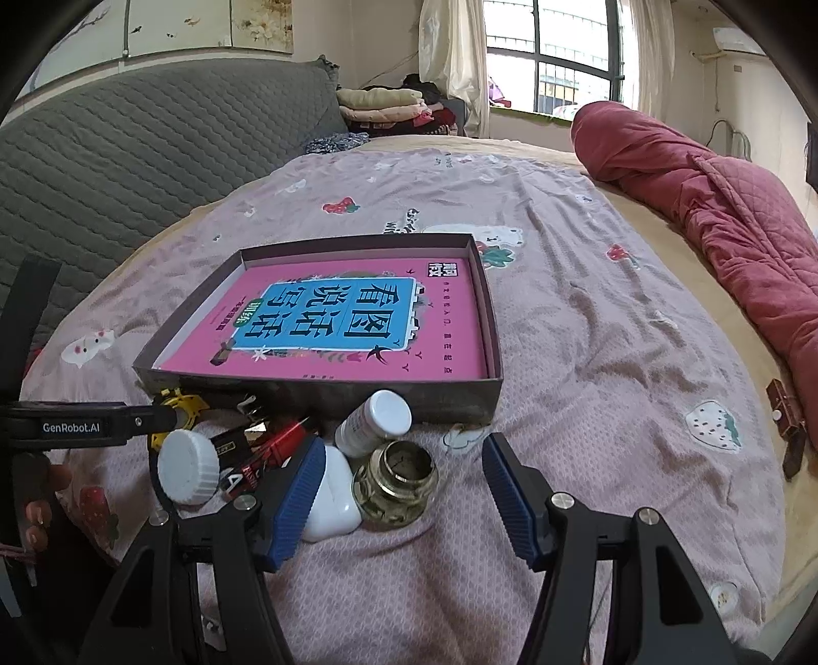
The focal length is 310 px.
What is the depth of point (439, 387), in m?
0.173
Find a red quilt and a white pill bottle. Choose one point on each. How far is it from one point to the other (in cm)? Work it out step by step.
Red quilt: at (623, 146), depth ≈ 57.2 cm
White pill bottle: at (382, 419), depth ≈ 16.0 cm
Gap in the image plane ≈ 89.0 cm
Depth gap = 57.2 - 16.0 = 41.2 cm
Straight-line distance = √(gap in the image plane² + depth gap²) = √(89.0² + 41.2²) = 98.1 cm
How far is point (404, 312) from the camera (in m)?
0.275
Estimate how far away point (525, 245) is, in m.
0.383
